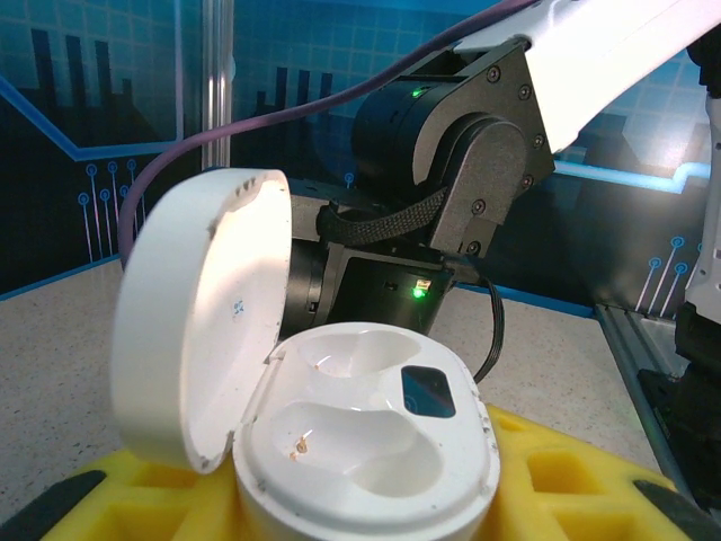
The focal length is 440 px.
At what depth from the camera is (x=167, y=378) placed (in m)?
0.048

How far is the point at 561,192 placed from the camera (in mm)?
693

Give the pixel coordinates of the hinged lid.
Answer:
(192, 327)

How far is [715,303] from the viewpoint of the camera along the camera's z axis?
1.198 feet

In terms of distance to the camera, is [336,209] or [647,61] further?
[647,61]

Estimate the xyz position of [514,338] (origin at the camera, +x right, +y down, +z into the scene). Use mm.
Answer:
(201, 90, 573)

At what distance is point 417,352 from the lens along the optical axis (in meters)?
0.087

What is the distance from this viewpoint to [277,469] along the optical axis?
0.191 ft

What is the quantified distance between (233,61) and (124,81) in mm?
219

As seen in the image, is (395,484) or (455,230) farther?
(455,230)

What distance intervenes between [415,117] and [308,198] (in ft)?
0.169

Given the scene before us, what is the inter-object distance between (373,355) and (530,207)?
69.5cm

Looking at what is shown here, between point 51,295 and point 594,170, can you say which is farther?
point 594,170

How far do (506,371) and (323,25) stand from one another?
0.615m

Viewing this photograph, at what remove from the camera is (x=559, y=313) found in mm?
665

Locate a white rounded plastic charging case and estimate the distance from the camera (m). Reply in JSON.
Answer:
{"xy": [372, 451], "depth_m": 0.064}

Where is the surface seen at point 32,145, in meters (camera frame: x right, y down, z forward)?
(-0.406, -0.153, 0.536)

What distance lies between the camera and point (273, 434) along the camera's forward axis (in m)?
0.064

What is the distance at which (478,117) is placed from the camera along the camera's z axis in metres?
0.164
